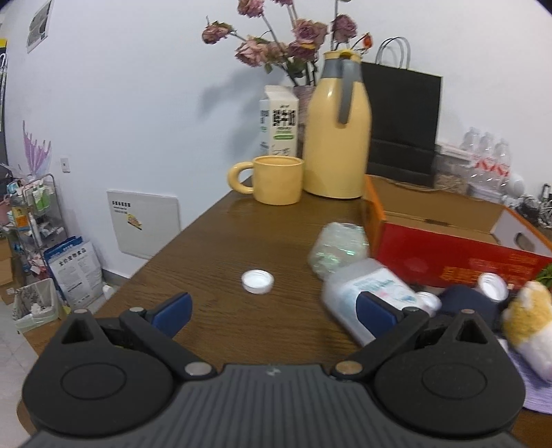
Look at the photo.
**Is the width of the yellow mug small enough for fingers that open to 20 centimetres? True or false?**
True.

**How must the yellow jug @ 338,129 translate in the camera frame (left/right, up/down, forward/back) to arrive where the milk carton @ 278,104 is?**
Left by 11.3 centimetres, up by 9.6 centimetres and forward by 8.6 centimetres.

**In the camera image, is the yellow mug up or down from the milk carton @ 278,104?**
Down.

